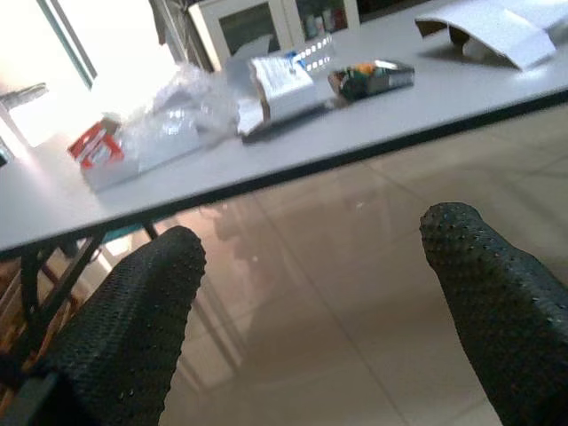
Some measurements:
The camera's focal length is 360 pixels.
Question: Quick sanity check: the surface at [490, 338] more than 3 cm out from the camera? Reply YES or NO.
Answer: YES.

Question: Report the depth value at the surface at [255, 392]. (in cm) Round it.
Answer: About 89 cm.

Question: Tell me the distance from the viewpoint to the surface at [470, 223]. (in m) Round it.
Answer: Looks like 0.09 m.

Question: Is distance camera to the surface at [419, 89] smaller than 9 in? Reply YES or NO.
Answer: NO.

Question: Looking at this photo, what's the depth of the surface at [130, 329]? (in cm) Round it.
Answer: I'd estimate 6 cm.

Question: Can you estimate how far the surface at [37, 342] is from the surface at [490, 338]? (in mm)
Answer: About 809 mm, straight-line.

